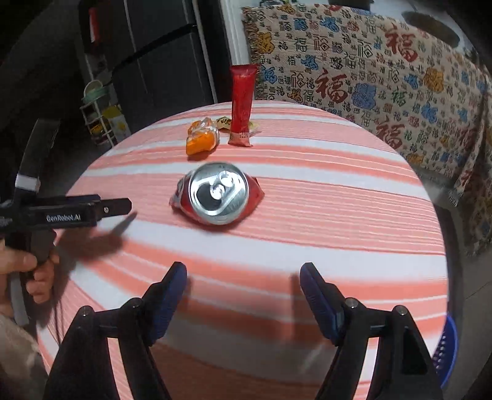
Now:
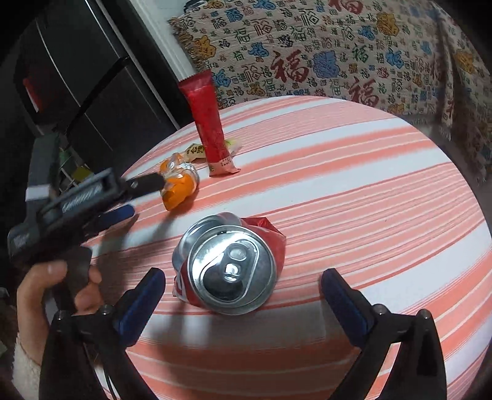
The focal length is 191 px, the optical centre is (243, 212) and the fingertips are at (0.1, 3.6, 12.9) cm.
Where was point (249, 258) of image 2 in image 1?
[232, 187]
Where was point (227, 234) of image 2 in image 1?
[224, 168]
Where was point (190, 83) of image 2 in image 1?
[239, 70]
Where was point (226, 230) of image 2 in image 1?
[224, 166]
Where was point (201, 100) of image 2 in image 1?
[243, 85]
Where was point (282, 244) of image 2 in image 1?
[259, 195]
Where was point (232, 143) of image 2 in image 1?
[254, 125]
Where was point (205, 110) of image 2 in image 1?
[242, 93]
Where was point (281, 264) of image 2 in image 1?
[252, 207]
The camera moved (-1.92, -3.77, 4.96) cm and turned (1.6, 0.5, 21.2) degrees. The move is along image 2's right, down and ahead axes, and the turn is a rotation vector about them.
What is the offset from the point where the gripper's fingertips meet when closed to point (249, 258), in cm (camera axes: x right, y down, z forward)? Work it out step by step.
In image 1: (232, 187)
Lens distortion: small
Corrected for the turn = (232, 187) rotated by (-1.6, -0.5, -21.2) degrees = (223, 198)
Disparity in y = 198 - 258 = -60 px
Pixels from centre = 198 - 212 = -14 px
Depth = (focal length · move down - pixels from centre · move ahead) / disparity = (191 · (-3.77) - (-14) · 4.96) / (-60) = (-720.07 - (-69.44)) / (-60) = -650.63 / (-60) = 10.8 cm
Right of the camera = (x - centre x) · depth / focal length = (249 - 243) · 10.8 / 191 = 0.3 cm
Down from the camera = (y - centre y) · depth / focal length = (258 - 212) · 10.8 / 191 = 2.6 cm
Offset = (right, down, depth) - fingertips = (0.3, 2.6, 10.8) - (0.1, 3.6, 12.9) = (0.2, -1.0, -2.1) cm
If I closed now, would that point be between the fingertips? maybe
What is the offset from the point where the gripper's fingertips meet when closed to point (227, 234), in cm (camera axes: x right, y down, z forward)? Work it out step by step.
In image 1: (224, 168)
Lens distortion: small
Corrected for the turn = (224, 168) rotated by (-1.6, -0.5, -21.2) degrees = (209, 183)
Disparity in y = 183 - 234 = -51 px
Pixels from centre = 183 - 212 = -29 px
Depth = (focal length · move down - pixels from centre · move ahead) / disparity = (191 · (-3.77) - (-29) · 4.96) / (-51) = (-720.07 - (-143.84)) / (-51) = -576.23 / (-51) = 11.3 cm
Right of the camera = (x - centre x) · depth / focal length = (227 - 243) · 11.3 / 191 = -0.9 cm
Down from the camera = (y - centre y) · depth / focal length = (234 - 212) · 11.3 / 191 = 1.3 cm
Offset = (right, down, depth) - fingertips = (-0.9, 1.3, 11.3) - (0.1, 3.6, 12.9) = (-1.0, -2.3, -1.6) cm
If I closed now, would that point be between the fingertips? no
